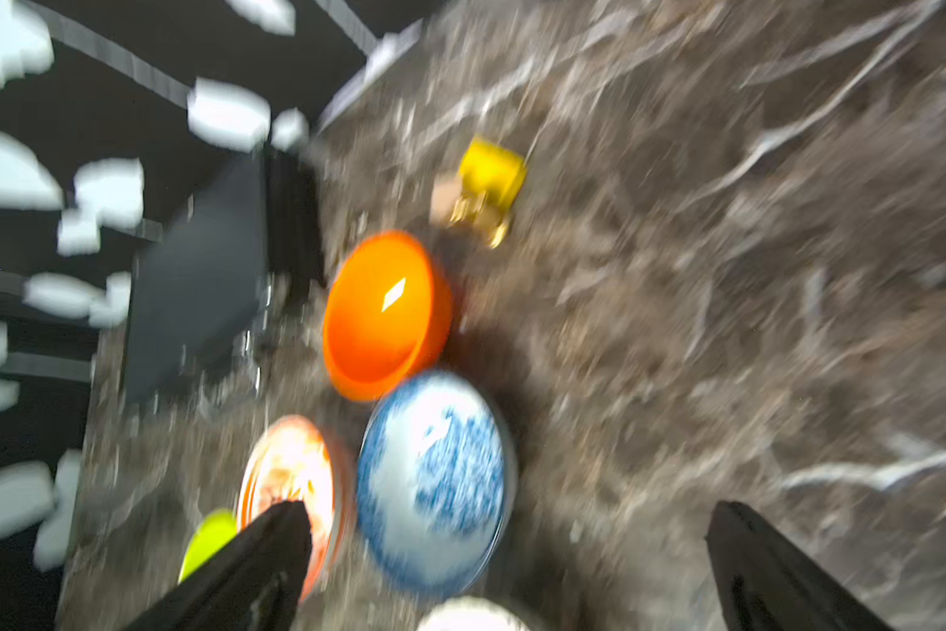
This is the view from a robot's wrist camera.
- Is the plain orange bowl located at (388,311) positioned less than 40cm from the arm's fingertips? (Y/N)
- Y
- Given the gripper's current pointing direction, how far ahead of the fingertips is the white purple-dotted bowl located at (437,462)? Reply in plain English.
- That'd be 14.9cm.
- Lateral offset direction of the white purple-dotted bowl located at (437,462) relative to the TCP: left or right? Reply in plain English.
- Left, no doubt.
